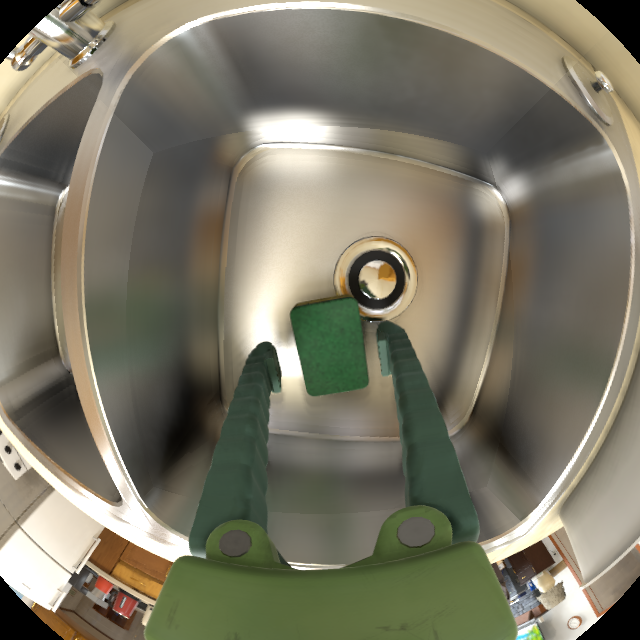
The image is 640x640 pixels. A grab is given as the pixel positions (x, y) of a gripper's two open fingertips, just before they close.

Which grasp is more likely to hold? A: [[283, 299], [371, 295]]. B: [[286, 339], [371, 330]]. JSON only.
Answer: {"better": "B", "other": "off_balance"}

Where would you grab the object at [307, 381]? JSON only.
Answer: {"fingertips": [[290, 349], [371, 335]]}

